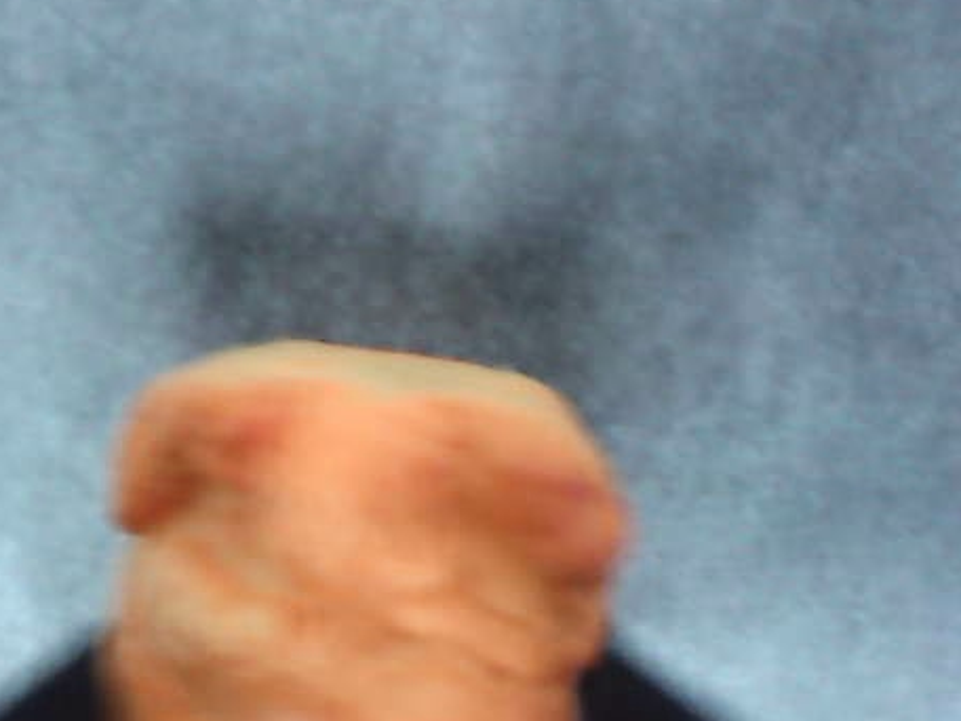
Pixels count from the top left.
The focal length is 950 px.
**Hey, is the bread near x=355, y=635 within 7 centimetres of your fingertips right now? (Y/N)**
Y

